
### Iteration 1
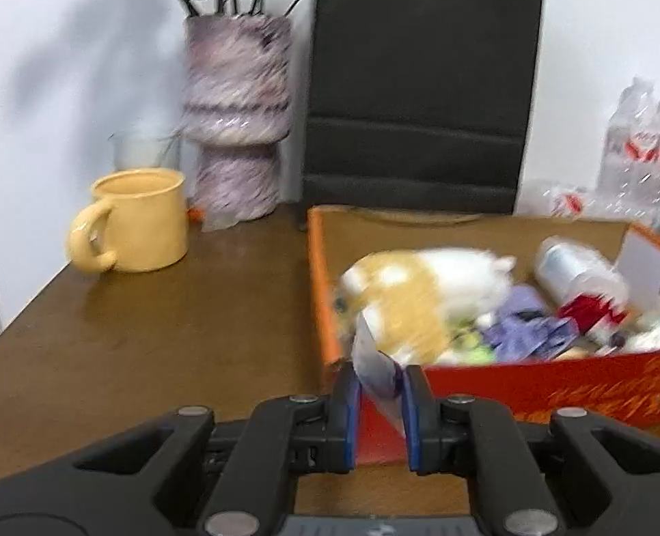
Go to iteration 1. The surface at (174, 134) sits 55 cm from the camera.

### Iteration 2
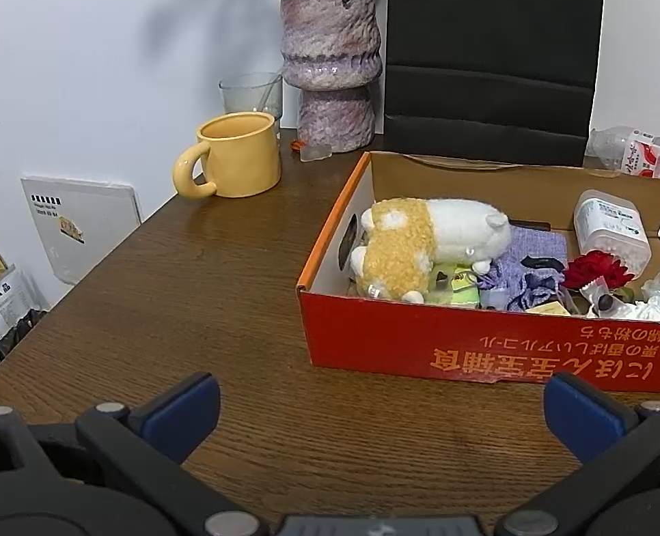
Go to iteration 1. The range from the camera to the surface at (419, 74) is 53 cm.
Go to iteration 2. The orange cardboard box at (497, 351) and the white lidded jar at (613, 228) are 19 cm apart.
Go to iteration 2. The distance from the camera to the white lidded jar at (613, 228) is 40 cm.
